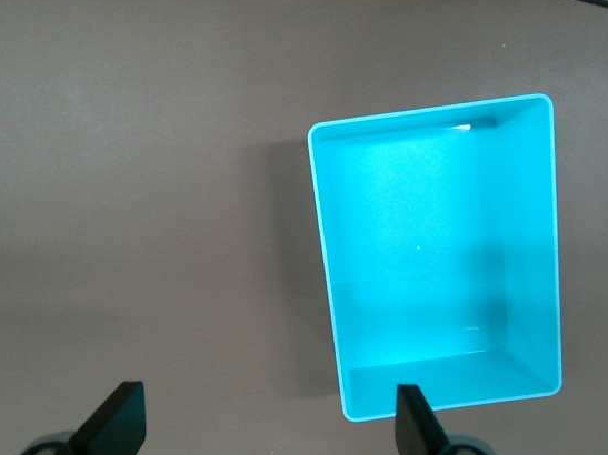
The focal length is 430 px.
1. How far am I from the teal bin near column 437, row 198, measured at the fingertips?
About 40.9 cm
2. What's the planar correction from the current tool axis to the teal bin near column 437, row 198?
Right 17.6 cm, up 6.6 cm
